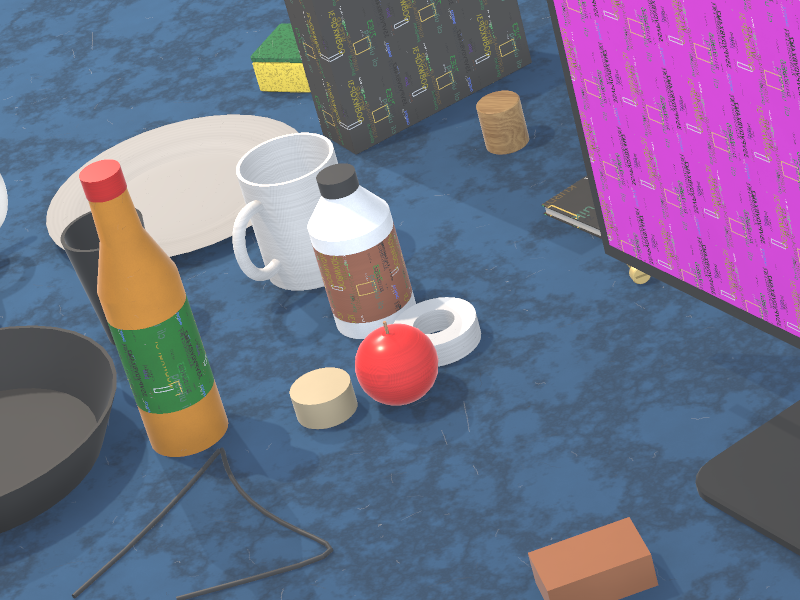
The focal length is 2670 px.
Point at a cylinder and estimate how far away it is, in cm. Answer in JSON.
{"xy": [502, 122], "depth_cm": 221.4}
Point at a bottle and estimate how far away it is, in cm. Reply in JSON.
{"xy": [151, 323], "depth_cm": 190.9}
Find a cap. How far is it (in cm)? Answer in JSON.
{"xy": [323, 398], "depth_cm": 195.0}
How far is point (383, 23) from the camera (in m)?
2.26
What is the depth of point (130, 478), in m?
1.96
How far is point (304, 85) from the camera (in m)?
2.40
